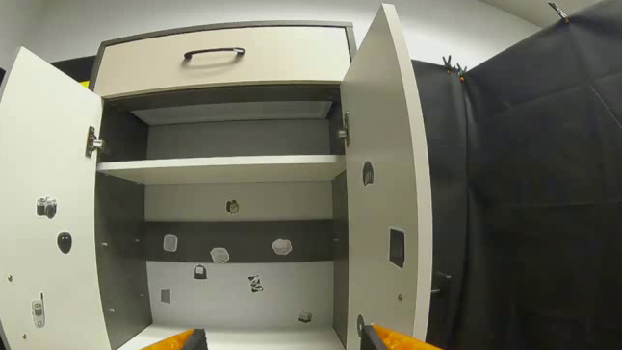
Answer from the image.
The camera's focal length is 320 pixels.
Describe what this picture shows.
A white and dark grey cabinet stands with both doors open, showing a mostly empty interior with small stickers on its surfaces, with black sheeting hanging to the right and orange gripper fingers at the bottom edge.

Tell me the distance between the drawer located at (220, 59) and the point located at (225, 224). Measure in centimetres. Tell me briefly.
Close to 14.8 cm.

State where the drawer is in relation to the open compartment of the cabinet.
The drawer is above the open compartment.

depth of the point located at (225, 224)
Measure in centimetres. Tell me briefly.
Close to 24.3 cm.

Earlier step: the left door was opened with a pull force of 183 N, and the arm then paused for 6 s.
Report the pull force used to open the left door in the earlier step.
183 N

